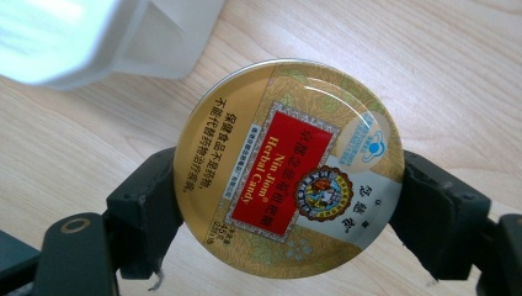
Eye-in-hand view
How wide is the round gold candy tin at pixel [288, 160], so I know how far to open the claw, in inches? It's about 3 in across.
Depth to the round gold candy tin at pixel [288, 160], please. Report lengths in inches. 3 in.
